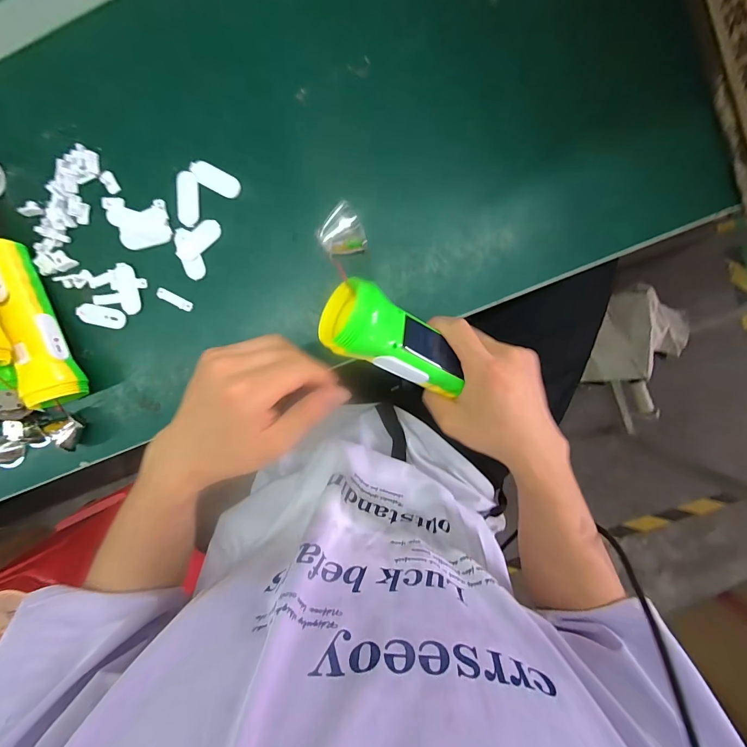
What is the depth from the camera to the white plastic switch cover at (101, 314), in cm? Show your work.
Edge pixels: (75, 311), (127, 321)
True size across the view ≈ 5.5 cm
Size in pixels = √((127 − 75)² + (321 − 311)²) = 53 px
Focal length ≈ 360 px
Distance = focal length × true size / size in pixels = 360 × 5.5 / 53 = 37.4 cm
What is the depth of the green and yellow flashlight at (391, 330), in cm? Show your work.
Edge pixels: (319, 318), (462, 372)
True size across the view ≈ 11.4 cm
Size in pixels = √((462 − 319)² + (372 − 318)²) = 153 px
Distance = focal length × true size / size in pixels = 360 × 11.4 / 153 = 26.8 cm
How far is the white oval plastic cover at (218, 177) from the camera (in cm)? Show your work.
Edge pixels: (189, 165), (240, 193)
True size across the view ≈ 5.5 cm
Size in pixels = √((240 − 189)² + (193 − 165)²) = 58 px
Distance = focal length × true size / size in pixels = 360 × 5.5 / 58 = 34.1 cm
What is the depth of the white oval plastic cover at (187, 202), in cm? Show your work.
Edge pixels: (188, 171), (187, 227)
True size across the view ≈ 5.5 cm
Size in pixels = √((188 − 187)² + (227 − 171)²) = 56 px
Distance = focal length × true size / size in pixels = 360 × 5.5 / 56 = 35.4 cm
